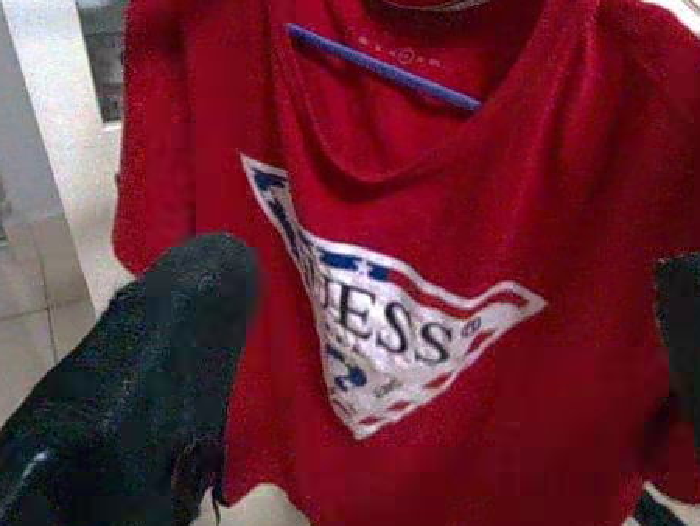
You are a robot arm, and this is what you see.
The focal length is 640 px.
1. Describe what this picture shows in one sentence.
A red T-shirt with a triangular Guess logo hangs on a blue hanger, with dark gripper fingers on either side and a pale tiled floor behind.
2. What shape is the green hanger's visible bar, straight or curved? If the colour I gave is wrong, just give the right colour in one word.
Blue
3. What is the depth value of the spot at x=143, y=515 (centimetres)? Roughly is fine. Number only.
7
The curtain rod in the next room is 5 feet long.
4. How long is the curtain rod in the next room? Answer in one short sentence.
The curtain rod is 5 feet long.
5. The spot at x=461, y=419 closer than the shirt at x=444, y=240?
no
